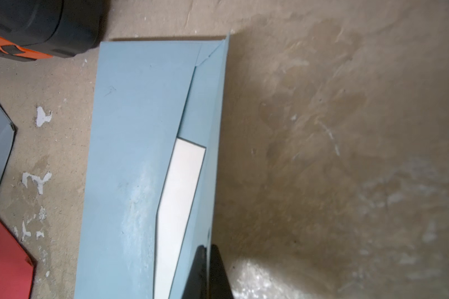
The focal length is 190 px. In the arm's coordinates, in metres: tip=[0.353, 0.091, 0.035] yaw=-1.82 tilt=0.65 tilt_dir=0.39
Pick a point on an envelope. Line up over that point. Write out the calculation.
Envelope: at (148, 211)
Where the gripper would land: (223, 236)
Error right in the picture ~ -0.057 m
Error up in the picture ~ 0.009 m
Picture right, in the arm's axes = (cos(yaw), sin(yaw)) = (cos(-1.82), sin(-1.82)) = (-0.247, -0.969)
Picture up, in the arm's axes = (-sin(yaw), cos(yaw)) = (0.969, -0.247)
Move = error right * picture right + error up * picture up = -0.057 * (-0.247, -0.969) + 0.009 * (0.969, -0.247) = (0.023, 0.053) m
Target = tip + move = (0.353, 0.091) + (0.023, 0.053) = (0.376, 0.144) m
Length of the move = sqrt(0.023**2 + 0.053**2) = 0.058 m
Already lined up (within 0.02 m)? 0.058 >= 0.02, so no
